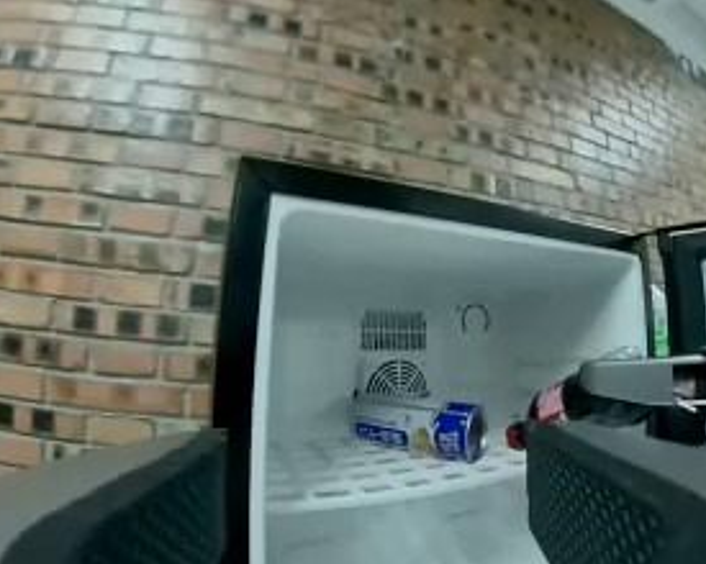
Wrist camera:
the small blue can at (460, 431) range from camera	33 cm
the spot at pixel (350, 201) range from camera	25 cm
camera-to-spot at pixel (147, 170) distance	66 cm
